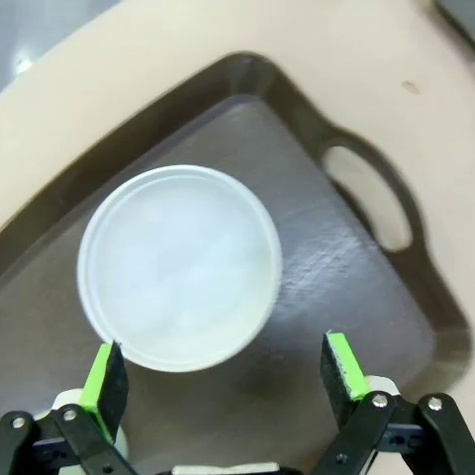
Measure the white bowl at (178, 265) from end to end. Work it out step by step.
True size ≈ 11.5 cm
Endpoints: (146, 367), (212, 169)
Size in pixels = √((212 - 146)² + (367 - 169)²) = 209 px
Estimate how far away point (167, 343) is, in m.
0.20
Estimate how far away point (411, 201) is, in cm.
21.1
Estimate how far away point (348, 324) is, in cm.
23.4
